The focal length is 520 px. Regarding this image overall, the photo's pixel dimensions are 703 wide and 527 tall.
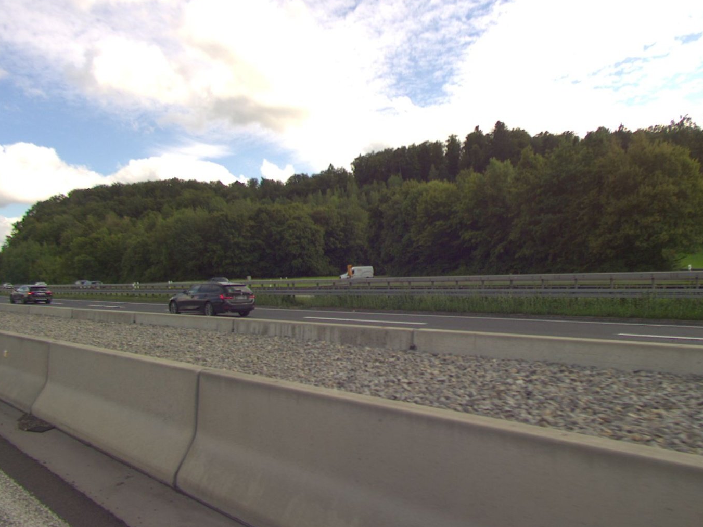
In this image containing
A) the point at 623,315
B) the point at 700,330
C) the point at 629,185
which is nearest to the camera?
the point at 700,330

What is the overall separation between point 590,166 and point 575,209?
144 inches

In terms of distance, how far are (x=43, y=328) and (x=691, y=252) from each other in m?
40.7

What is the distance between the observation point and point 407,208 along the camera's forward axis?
62.5 meters

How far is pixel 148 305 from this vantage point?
4241 centimetres

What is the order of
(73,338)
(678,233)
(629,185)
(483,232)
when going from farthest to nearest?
(483,232), (629,185), (678,233), (73,338)

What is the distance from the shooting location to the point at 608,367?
166 inches

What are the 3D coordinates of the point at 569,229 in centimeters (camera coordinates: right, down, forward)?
(1792, -273, 4180)

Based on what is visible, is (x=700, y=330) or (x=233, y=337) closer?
(x=233, y=337)

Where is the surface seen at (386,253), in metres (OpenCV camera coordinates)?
(4.51, -1.27, 64.92)

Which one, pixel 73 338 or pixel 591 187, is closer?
pixel 73 338

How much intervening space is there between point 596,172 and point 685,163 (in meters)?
5.99

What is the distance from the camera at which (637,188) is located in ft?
119

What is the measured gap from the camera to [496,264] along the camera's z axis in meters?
52.3

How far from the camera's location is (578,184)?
40.4 meters

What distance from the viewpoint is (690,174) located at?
37066 millimetres

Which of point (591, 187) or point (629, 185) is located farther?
point (591, 187)

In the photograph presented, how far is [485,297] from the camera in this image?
840 inches

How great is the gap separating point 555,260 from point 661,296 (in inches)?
1201

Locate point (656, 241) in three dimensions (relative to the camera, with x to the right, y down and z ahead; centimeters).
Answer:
(2135, -149, 3514)

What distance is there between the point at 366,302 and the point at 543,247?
82.9 ft

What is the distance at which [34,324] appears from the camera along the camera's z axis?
1216 cm

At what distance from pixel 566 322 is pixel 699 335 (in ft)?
16.1
